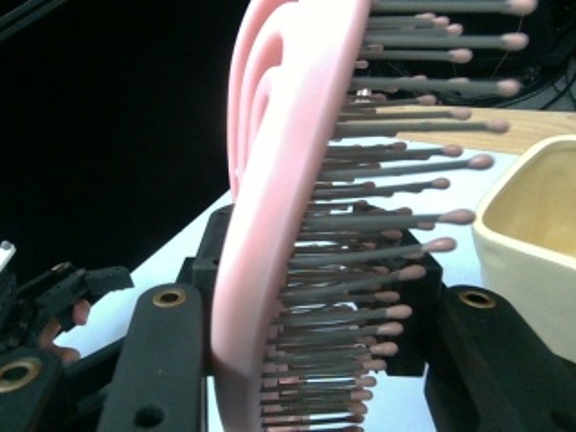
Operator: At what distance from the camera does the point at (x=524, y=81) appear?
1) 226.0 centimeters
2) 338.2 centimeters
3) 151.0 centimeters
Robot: 3)
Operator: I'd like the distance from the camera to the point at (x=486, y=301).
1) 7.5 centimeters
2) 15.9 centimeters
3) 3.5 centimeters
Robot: 1)
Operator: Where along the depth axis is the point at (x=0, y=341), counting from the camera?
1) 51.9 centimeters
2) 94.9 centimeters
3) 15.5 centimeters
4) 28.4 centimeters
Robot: 4)
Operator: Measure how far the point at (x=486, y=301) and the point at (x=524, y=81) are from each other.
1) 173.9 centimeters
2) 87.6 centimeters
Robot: 1)
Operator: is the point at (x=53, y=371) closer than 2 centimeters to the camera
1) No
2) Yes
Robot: 1)
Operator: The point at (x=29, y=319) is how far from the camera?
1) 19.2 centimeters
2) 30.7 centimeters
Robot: 2)
